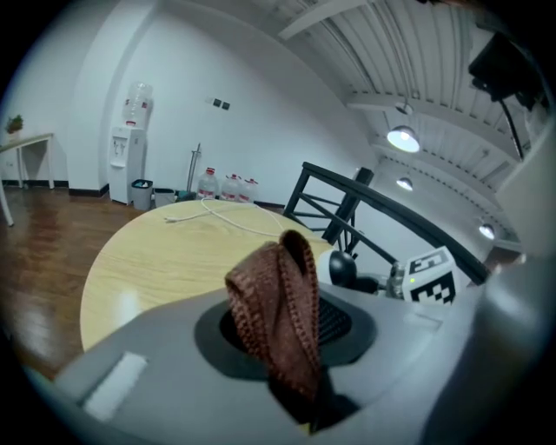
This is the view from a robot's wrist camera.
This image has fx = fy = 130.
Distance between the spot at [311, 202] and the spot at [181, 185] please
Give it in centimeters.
In the real scene, the spot at [311, 202] and the spot at [181, 185] are separated by 162.1 centimeters, point to point.

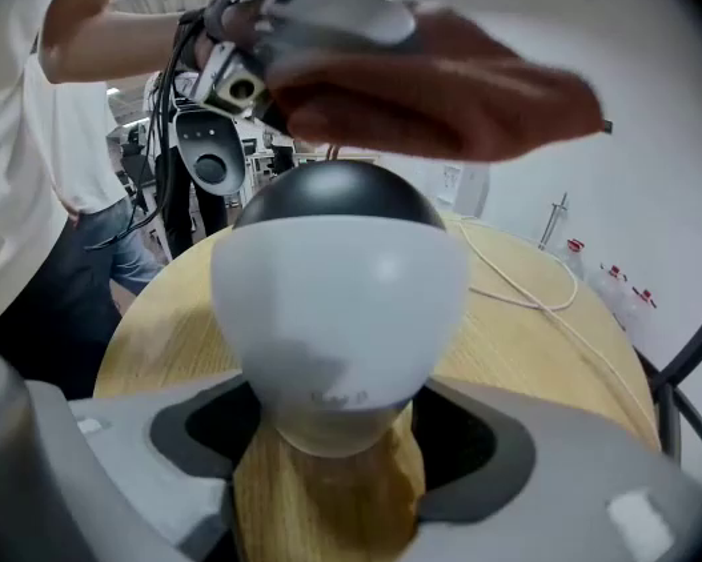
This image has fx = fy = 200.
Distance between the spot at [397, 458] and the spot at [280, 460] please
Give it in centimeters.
In the real scene, the spot at [397, 458] and the spot at [280, 460] are separated by 6.3 centimeters, point to point.

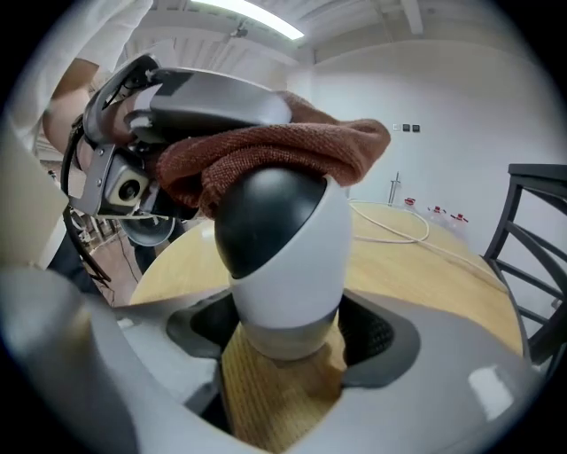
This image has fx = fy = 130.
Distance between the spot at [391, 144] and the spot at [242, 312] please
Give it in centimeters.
In the real scene, the spot at [391, 144] and the spot at [242, 312] are separated by 194.1 centimeters, point to point.

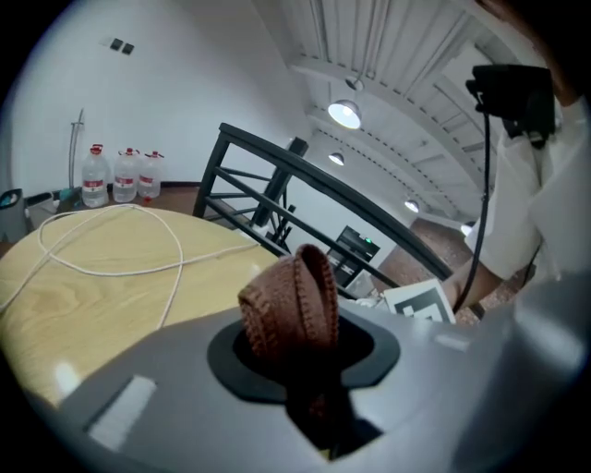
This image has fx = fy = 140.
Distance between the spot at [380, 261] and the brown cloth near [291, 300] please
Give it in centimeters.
In the real scene, the spot at [380, 261] and the brown cloth near [291, 300] are separated by 537.6 centimeters, point to point.

